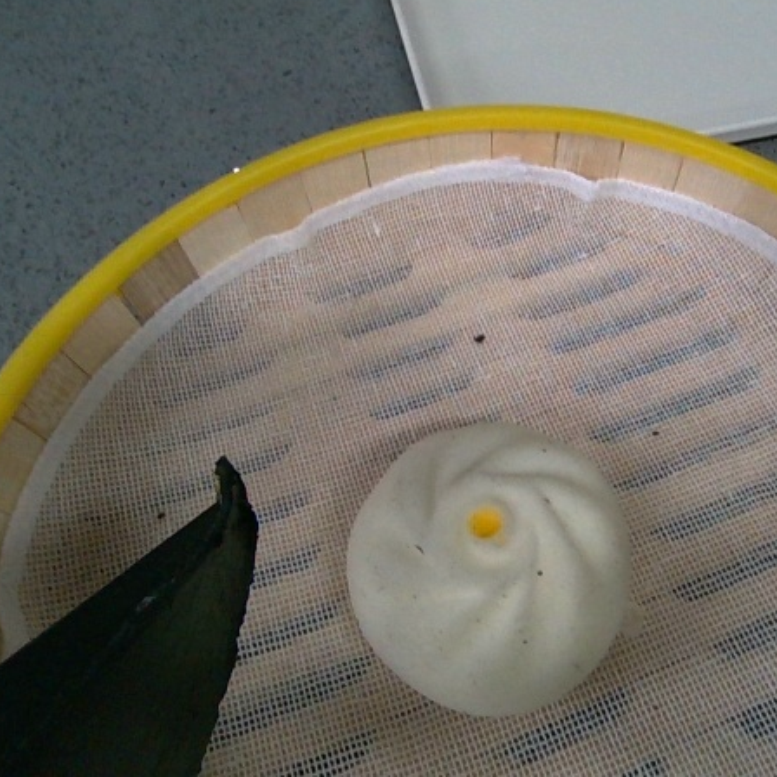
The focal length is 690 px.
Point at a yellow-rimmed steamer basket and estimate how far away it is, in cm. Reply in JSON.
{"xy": [130, 248], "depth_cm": 15.8}
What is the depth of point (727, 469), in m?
0.17
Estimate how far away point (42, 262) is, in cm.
24.2
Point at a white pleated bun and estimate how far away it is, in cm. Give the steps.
Position in the image: (489, 568)
Edge pixels: (406, 683), (578, 452)
Apparent size = sqrt((578 - 406)**2 + (683 - 452)**2) = 288 px
Actual size ~ 5.5 cm
Distance from the camera = focal length * actual size / apparent size = 690 * 5.5 / 288 = 13.2 cm
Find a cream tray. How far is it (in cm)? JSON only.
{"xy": [703, 30], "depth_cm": 30.6}
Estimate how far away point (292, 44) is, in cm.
30.1
